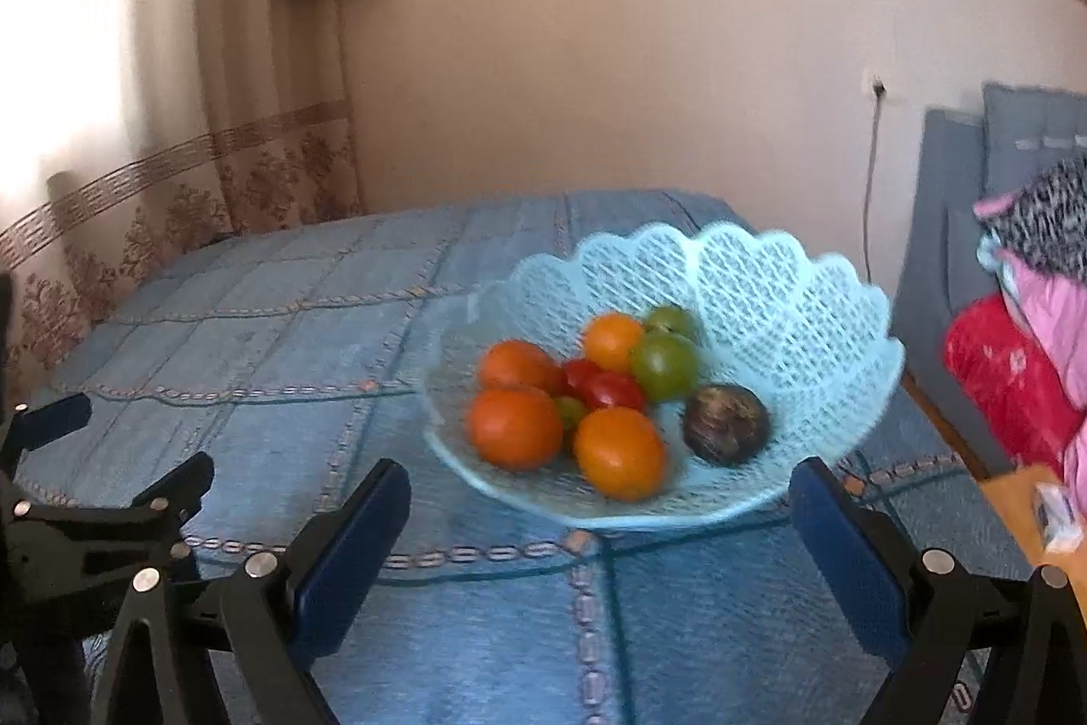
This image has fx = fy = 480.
**Does the green fruit at <662, 359> fit in 19 millimetres of space side to side? (Y/N)**
N

**From the camera's point of view, is the dark brown fruit at <726, 426> or the light blue lattice bowl farther away?**
the light blue lattice bowl

**Find the distance between the green fruit at <662, 359> and the camera. No need to be exact. Write numbers in words.**
two hundred twenty-eight millimetres

